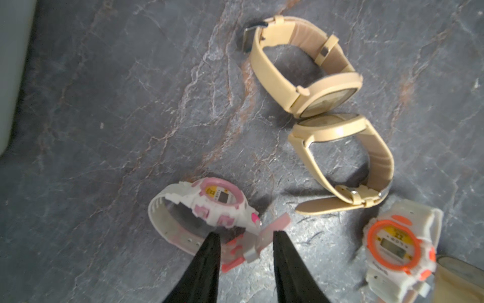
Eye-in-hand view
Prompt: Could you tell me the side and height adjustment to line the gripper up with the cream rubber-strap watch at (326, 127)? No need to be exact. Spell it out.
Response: right by four centimetres, up by six centimetres

